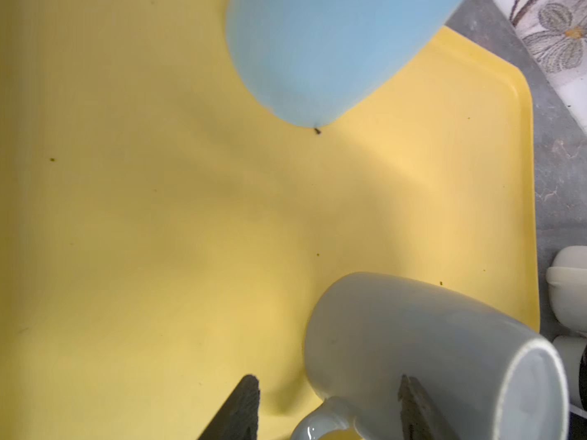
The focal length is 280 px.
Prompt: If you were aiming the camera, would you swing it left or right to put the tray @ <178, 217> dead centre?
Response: left

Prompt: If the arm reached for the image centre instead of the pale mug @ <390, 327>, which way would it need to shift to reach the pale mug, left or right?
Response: right

